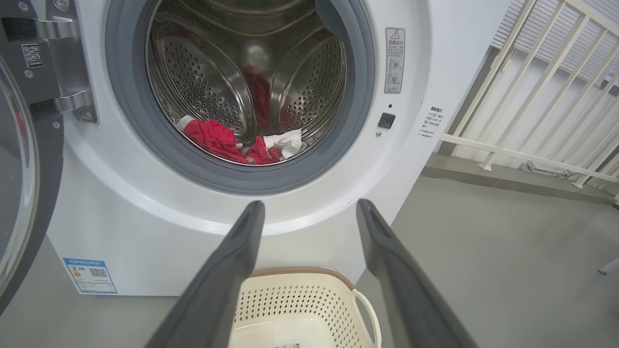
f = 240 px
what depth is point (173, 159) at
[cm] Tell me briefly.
Point (173, 159) has a depth from the camera of 33.3 centimetres.

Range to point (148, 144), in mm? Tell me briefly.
The depth of point (148, 144) is 311 millimetres.

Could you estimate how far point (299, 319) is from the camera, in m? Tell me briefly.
The z-distance from the camera to point (299, 319) is 0.515 metres.

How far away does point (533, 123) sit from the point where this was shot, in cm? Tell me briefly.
Point (533, 123) has a depth from the camera of 127.1 centimetres.

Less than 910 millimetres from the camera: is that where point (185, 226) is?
yes

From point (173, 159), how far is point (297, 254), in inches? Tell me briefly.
Point (173, 159) and point (297, 254) are 11.2 inches apart.

